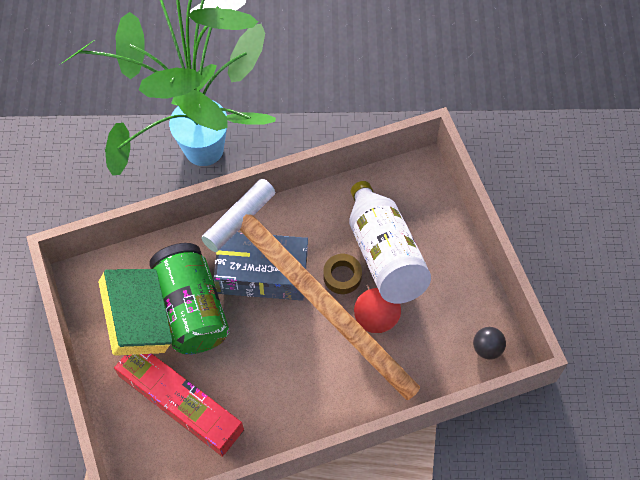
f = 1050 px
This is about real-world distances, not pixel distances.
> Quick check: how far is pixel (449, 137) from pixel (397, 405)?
~0.38 meters.
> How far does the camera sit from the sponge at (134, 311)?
~1.33 meters.
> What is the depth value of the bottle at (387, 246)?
~1.35 meters.
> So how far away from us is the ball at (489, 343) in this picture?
~1.36 meters.
